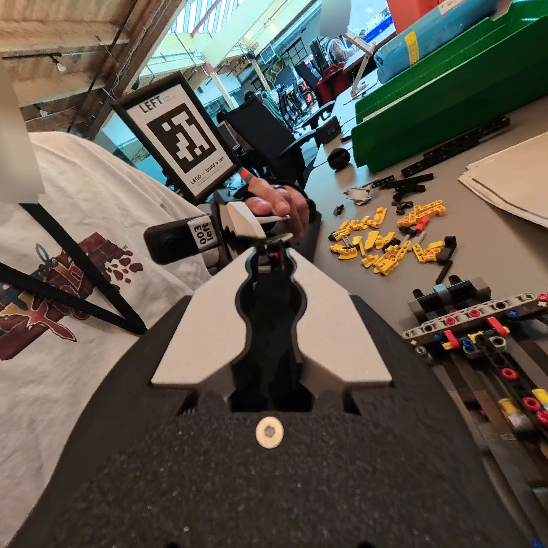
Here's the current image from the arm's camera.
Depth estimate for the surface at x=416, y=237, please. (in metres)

I'd say 0.286 metres.

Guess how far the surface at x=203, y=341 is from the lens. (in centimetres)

Depth: 7.5 centimetres.

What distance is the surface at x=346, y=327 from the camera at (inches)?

I'd estimate 3.2 inches.

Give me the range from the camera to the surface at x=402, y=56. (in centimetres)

It's roughly 86.8 centimetres from the lens.

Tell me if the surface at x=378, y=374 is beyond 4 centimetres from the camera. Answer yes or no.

Yes

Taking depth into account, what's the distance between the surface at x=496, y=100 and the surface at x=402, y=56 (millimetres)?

~773 millimetres

